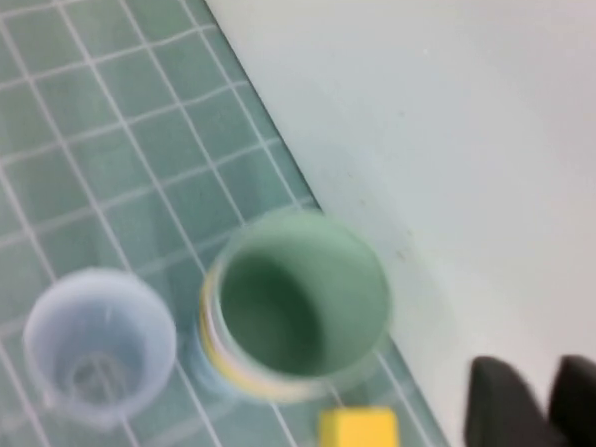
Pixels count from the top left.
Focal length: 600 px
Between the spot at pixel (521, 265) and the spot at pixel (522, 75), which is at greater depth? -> The spot at pixel (521, 265).
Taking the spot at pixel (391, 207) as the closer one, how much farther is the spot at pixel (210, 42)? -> 10.1 centimeters.
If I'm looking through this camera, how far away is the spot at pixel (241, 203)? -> 43.5 centimeters.
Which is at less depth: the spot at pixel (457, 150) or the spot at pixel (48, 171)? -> The spot at pixel (457, 150).
